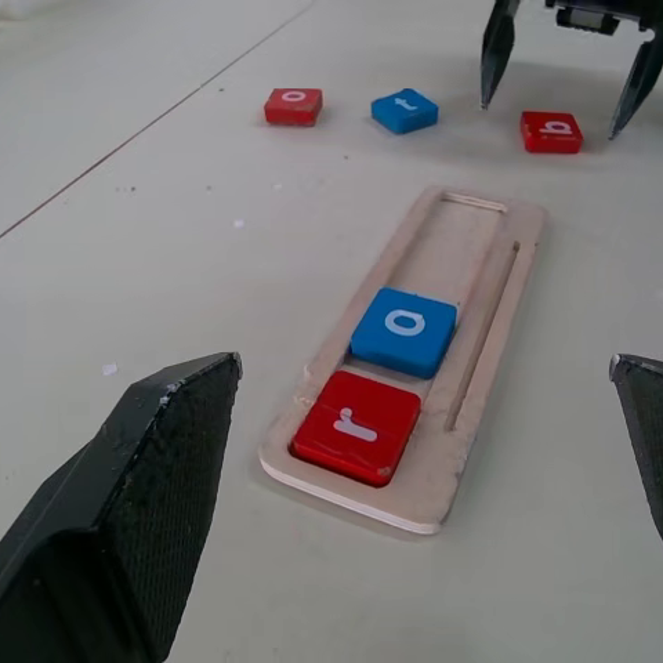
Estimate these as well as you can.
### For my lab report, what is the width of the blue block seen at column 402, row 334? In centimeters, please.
3.2 cm

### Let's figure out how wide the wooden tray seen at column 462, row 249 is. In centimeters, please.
6.0 cm

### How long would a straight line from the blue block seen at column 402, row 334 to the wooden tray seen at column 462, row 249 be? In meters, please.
0.067 m

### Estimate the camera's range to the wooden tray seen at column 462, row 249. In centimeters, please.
24.3 cm

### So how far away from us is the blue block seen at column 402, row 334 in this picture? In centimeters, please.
19.6 cm

